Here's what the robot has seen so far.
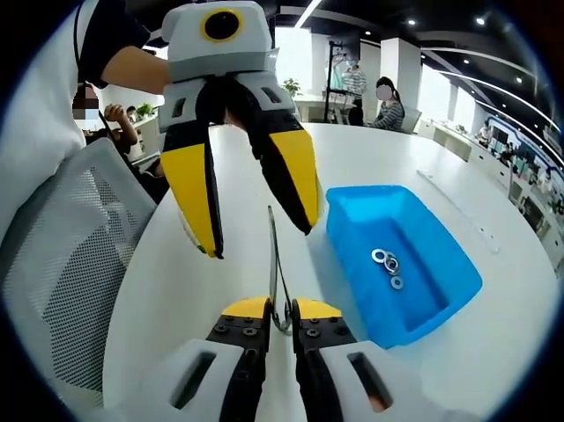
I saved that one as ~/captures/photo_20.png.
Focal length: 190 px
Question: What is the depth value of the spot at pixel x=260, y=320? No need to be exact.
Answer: 8 centimetres

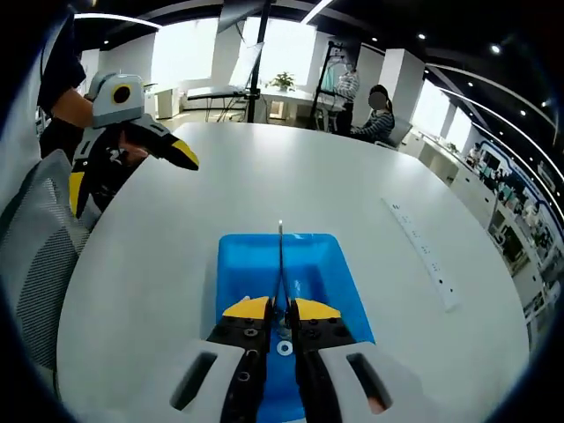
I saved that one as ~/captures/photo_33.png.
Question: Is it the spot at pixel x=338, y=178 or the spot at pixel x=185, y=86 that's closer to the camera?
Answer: the spot at pixel x=338, y=178

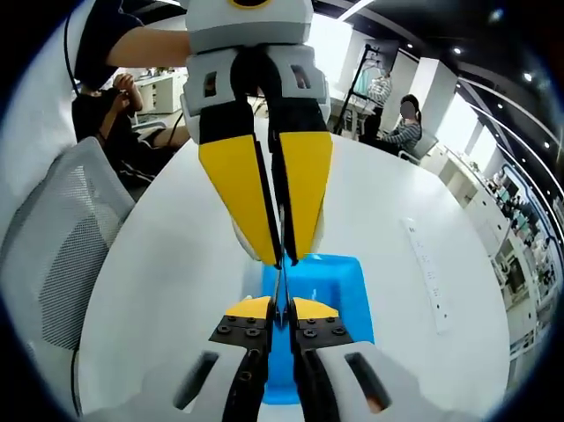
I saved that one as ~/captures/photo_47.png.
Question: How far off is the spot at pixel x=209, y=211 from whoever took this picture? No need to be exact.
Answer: 29 centimetres

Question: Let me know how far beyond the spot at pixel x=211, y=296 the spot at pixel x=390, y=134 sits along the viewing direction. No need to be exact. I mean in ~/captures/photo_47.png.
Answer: 149 centimetres

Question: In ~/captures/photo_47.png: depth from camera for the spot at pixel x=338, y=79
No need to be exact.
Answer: 313 centimetres

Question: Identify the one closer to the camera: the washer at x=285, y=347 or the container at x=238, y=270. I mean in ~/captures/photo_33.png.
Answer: the washer

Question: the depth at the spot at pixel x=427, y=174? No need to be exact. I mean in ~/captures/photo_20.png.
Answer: 37 centimetres

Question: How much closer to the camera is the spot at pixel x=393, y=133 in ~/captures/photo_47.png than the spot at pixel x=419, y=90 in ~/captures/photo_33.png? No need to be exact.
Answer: 105 centimetres

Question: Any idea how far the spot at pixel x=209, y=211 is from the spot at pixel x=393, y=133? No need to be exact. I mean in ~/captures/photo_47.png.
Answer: 212 centimetres

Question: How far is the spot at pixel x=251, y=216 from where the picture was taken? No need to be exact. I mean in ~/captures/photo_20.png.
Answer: 24 centimetres

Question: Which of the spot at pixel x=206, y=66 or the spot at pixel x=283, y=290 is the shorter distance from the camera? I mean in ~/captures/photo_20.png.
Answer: the spot at pixel x=206, y=66

